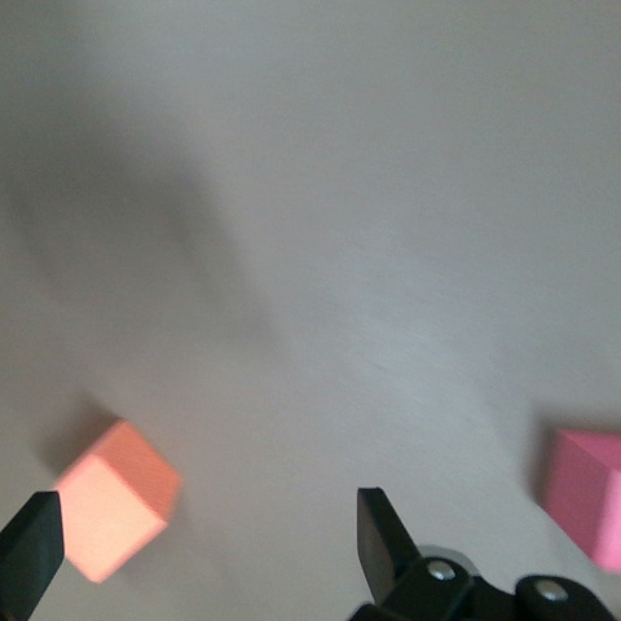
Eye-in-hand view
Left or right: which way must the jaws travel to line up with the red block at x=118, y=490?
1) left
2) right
1
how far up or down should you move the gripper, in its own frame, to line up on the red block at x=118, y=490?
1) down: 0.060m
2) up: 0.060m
1
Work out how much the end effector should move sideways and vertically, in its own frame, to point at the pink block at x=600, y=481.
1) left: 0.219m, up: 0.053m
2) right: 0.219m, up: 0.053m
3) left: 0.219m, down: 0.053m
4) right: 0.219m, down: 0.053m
4
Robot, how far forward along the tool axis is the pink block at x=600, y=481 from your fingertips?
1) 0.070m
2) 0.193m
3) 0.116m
3
